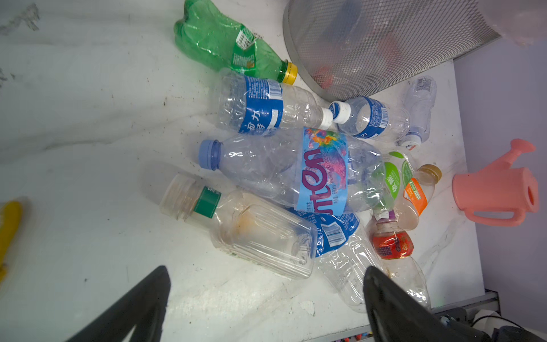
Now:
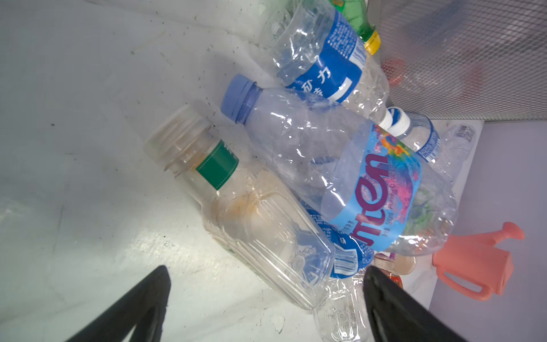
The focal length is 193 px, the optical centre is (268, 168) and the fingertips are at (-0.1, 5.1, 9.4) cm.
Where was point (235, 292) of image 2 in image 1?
[261, 290]
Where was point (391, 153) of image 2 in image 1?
[322, 144]
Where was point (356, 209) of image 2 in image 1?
[308, 192]
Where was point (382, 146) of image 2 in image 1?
[314, 142]
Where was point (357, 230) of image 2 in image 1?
[317, 207]
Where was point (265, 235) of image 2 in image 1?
[268, 239]
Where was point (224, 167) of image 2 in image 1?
[211, 202]
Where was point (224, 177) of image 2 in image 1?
[213, 208]
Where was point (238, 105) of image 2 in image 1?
[208, 159]
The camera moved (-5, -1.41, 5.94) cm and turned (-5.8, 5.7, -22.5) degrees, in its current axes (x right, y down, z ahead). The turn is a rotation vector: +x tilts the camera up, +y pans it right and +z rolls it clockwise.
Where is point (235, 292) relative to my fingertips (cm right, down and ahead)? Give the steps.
Match in image 1: (261, 290)
Lens distortion: small
Without the rotation = (261, 290) rotated by (5.8, -5.7, 22.5) degrees = (202, 252)
Disparity in y = 252 - 292 = -40 px
Pixels from centre = 252 - 168 = 84 px
Depth = (focal length * move down - pixels from centre * move ahead) / disparity = (193 * (-1.41) - 84 * 5.94) / (-40) = (-272.13 - 498.96) / (-40) = -771.09 / (-40) = 19.3 cm
Right of the camera ≈ -3.3 cm
Down from the camera ≈ 11.6 cm
From the fingertips = (right, down, depth) - fingertips = (-3.3, 11.6, 19.3) - (-0.1, 5.1, 9.4) = (-3.2, 6.5, 9.9) cm
Between the fingers? no
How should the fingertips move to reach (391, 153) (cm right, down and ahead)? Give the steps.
Match in image 1: (322, 144)
Lens distortion: small
Without the rotation = (322, 144) rotated by (5.8, -5.7, 22.5) degrees = (311, 144)
Disparity in x = 311 - 391 = -80 px
Pixels from centre = 311 - 268 = 43 px
Depth = (focal length * move right - pixels from centre * move ahead) / disparity = (193 * (-5) - 43 * 5.94) / (-80) = (-965 - 255.42) / (-80) = -1220.42 / (-80) = 15.3 cm
Right of the camera = (x - centre x) * depth / focal length = (391 - 268) * 15.3 / 193 = 9.8 cm
Down from the camera = (y - centre y) * depth / focal length = (153 - 168) * 15.3 / 193 = -1.2 cm
From the fingertips = (right, down, depth) - fingertips = (9.8, -1.2, 15.3) - (-0.1, 5.1, 9.4) = (9.9, -6.3, 5.9) cm
Between the fingers? no
